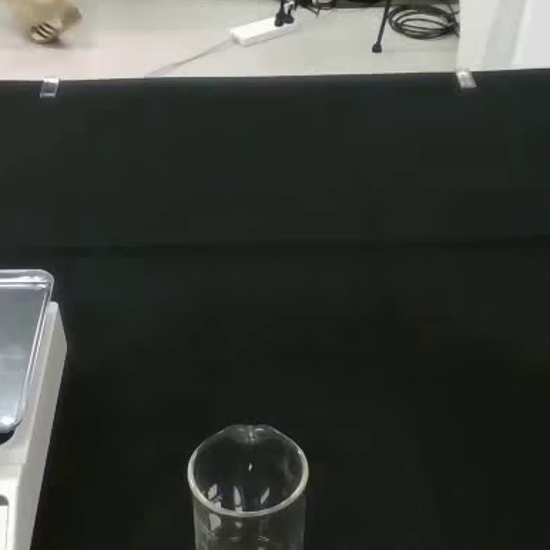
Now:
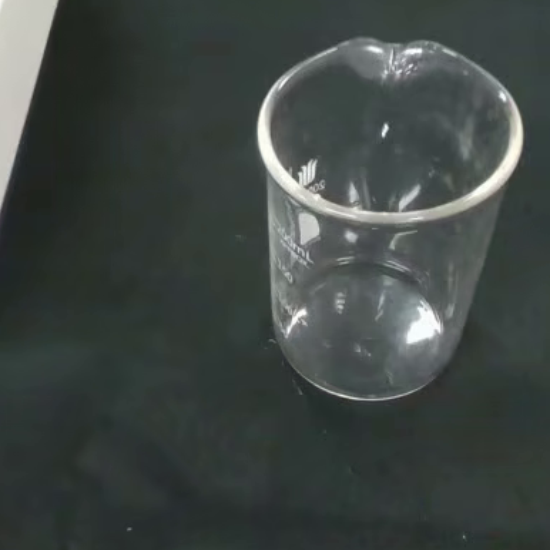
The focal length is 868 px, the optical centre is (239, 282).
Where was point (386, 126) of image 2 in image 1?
[251, 465]
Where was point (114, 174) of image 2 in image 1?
[99, 497]
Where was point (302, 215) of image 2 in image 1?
[211, 515]
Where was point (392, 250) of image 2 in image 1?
[260, 531]
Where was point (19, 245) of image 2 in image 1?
[46, 544]
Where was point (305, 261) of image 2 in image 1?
[214, 538]
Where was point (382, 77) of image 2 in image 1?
[246, 442]
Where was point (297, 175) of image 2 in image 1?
[207, 494]
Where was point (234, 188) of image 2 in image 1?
[171, 500]
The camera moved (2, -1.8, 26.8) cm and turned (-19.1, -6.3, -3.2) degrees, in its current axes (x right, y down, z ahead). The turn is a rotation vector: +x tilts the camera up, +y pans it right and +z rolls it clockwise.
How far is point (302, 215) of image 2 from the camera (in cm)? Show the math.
Same point in image 1: (211, 515)
Lens distortion: small
Corrected for the turn = (211, 515) rotated by (19.1, 6.3, 3.2) degrees = (302, 221)
Disparity in y = 221 - 215 = 6 px, too small to triangulate
Depth by eye ≈ 22.5 cm
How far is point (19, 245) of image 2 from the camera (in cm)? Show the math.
Same point in image 1: (46, 544)
Lens distortion: small
Corrected for the turn = (46, 544) rotated by (19.1, 6.3, 3.2) degrees = (145, 237)
Disparity in x = 145 - 19 = 126 px
Pixels from centre = 145 - 239 = -94 px
Depth = (focal length · move right - pixels from centre · move ahead) / disparity = (868 · 2 - (-94) · 26.8) / 126 = (1736 - (-2519.2)) / 126 = 4255.2 / 126 = 33.8 cm
